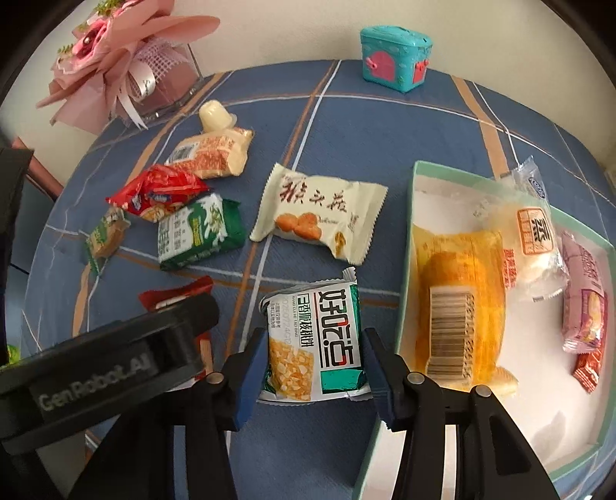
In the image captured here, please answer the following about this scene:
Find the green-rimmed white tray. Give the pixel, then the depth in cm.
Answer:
[408, 239], 12.9 cm

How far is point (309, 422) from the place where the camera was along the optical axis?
12.4cm

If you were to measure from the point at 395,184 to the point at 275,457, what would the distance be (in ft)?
0.712

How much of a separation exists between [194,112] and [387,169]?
0.980 ft

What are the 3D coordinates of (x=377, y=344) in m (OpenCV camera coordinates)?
(0.030, 0.033, 0.101)

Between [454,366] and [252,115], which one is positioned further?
[252,115]

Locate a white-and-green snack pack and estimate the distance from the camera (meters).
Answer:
[314, 331], 0.113 meters

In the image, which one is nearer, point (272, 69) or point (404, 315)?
point (404, 315)

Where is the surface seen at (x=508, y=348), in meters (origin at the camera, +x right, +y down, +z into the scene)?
(0.139, 0.055, 0.118)

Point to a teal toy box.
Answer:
[395, 58]

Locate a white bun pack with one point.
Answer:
(535, 246)

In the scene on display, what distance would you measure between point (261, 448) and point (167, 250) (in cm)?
15.4

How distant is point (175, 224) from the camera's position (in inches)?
6.23

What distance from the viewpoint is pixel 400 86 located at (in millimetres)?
219

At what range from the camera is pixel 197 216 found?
6.13 inches

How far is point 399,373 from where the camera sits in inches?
3.19

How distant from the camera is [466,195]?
5.79 inches

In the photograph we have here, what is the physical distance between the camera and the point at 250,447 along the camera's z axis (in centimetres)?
12.0

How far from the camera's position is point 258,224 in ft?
0.563

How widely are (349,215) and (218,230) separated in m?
0.088

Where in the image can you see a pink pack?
(583,300)

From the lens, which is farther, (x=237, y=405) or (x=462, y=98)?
(x=462, y=98)

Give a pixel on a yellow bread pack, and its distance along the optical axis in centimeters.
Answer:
(458,285), 9.7 centimeters
